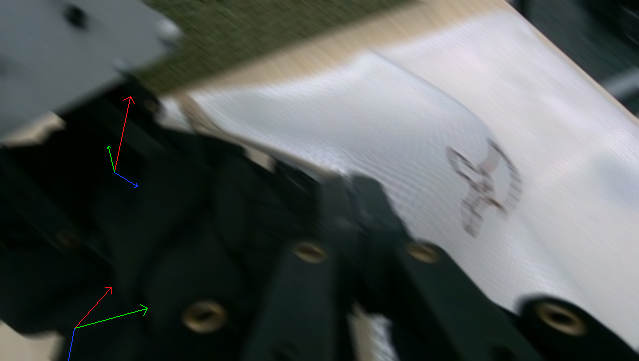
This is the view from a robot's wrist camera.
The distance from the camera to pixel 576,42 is 125 centimetres.
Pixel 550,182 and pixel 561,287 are 9 centimetres apart.
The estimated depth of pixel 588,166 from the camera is 30 centimetres.
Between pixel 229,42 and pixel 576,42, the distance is 149 centimetres.
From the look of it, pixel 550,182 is 29 centimetres from the camera.
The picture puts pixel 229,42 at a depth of 30 centimetres.
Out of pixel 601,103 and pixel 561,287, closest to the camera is pixel 561,287.
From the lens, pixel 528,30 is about 37 centimetres away.
